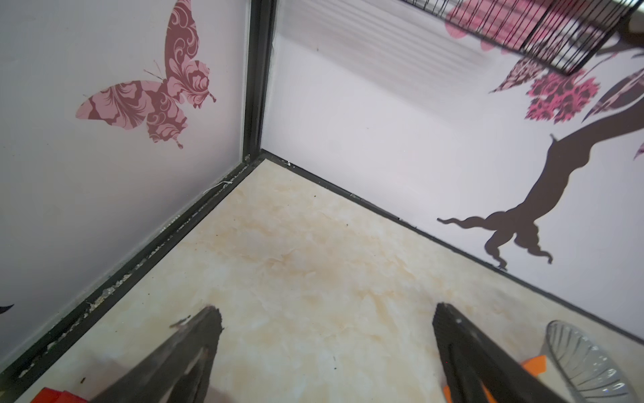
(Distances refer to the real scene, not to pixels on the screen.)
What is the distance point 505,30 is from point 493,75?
0.183ft

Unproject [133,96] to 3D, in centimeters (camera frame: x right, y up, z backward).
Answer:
(-21.8, 10.2, -25.5)

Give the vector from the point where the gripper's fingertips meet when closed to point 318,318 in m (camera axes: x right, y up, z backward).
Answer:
(-0.010, -0.113, -0.219)

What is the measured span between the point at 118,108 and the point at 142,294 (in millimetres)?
202

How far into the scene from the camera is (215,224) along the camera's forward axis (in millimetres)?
365

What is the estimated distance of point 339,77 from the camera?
422 millimetres

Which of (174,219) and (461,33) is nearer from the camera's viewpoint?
(461,33)

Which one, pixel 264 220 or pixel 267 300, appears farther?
pixel 264 220

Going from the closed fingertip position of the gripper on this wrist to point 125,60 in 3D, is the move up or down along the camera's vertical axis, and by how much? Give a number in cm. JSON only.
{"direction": "up", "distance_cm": 17.9}

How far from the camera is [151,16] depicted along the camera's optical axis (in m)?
0.238

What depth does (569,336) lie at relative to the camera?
0.327m

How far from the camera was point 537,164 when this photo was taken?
40.8 cm

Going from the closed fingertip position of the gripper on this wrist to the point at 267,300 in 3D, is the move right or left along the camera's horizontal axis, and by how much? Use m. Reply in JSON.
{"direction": "left", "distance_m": 0.080}

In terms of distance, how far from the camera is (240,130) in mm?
481

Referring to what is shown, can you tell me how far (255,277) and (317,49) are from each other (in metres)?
0.377

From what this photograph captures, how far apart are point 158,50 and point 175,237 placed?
0.235 meters

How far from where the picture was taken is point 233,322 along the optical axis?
0.279 m

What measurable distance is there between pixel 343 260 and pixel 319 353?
0.139 metres

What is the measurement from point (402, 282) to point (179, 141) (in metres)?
0.424

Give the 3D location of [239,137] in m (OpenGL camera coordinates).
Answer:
(-0.186, 0.111, -0.487)

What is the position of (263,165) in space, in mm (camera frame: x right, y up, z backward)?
(-139, 56, -498)

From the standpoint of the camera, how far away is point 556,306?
0.468 metres

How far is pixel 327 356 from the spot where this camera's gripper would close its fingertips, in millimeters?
239

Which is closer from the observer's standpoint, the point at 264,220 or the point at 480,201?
the point at 264,220

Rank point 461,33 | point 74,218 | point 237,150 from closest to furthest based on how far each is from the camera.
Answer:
point 74,218 → point 461,33 → point 237,150

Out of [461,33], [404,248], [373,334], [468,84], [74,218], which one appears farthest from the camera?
[404,248]

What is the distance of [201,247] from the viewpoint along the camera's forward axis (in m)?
0.331
